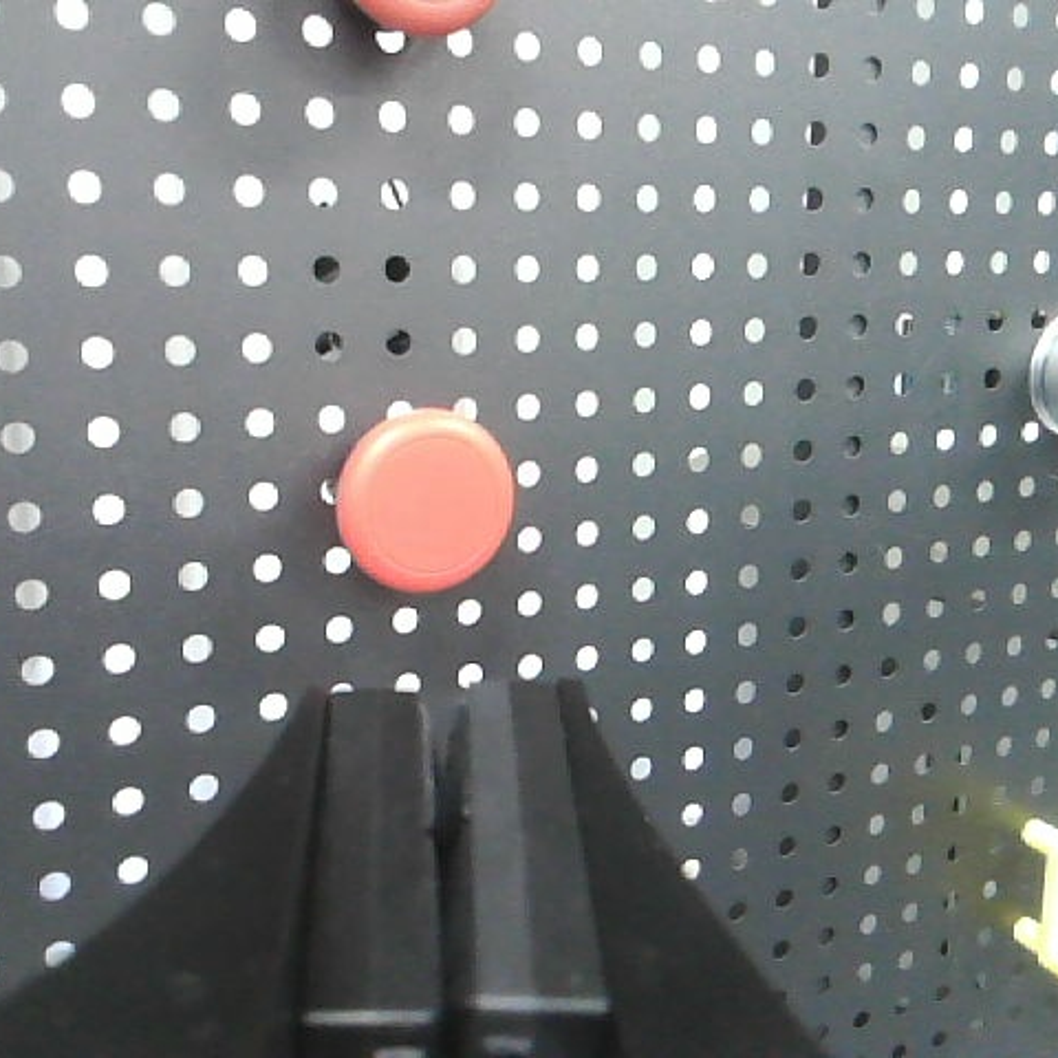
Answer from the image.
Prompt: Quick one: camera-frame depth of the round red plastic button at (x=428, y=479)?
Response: 22.5 cm.

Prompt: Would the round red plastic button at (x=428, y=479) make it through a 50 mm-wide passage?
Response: Yes.

